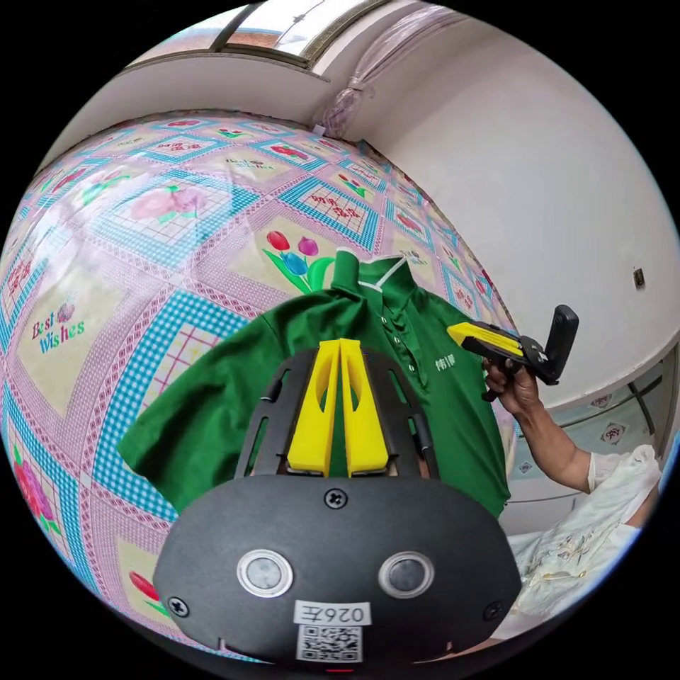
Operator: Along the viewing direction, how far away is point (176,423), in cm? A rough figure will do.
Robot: About 15 centimeters from the camera.
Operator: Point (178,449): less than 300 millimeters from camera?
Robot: yes
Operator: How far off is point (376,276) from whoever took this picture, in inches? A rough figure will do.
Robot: Estimated at 16 inches.
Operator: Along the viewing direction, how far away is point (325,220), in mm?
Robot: 421 millimeters from the camera.
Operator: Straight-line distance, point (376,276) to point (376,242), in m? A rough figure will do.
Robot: It comes to 0.17 meters.
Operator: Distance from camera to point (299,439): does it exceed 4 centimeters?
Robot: yes
